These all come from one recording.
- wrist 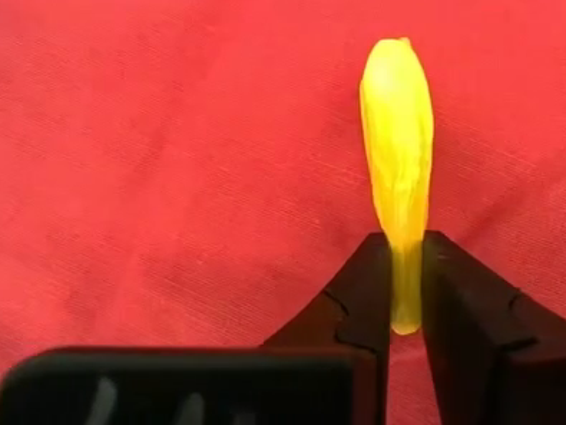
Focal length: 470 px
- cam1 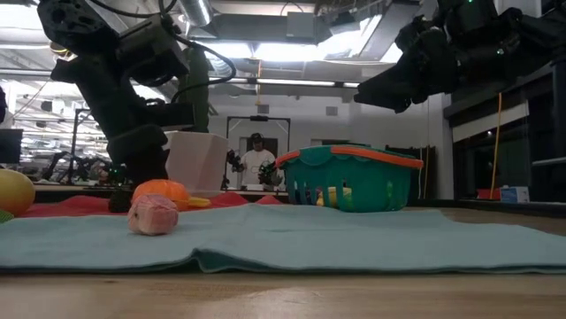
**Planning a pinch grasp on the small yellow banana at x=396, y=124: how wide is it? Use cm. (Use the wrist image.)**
1.3 cm.

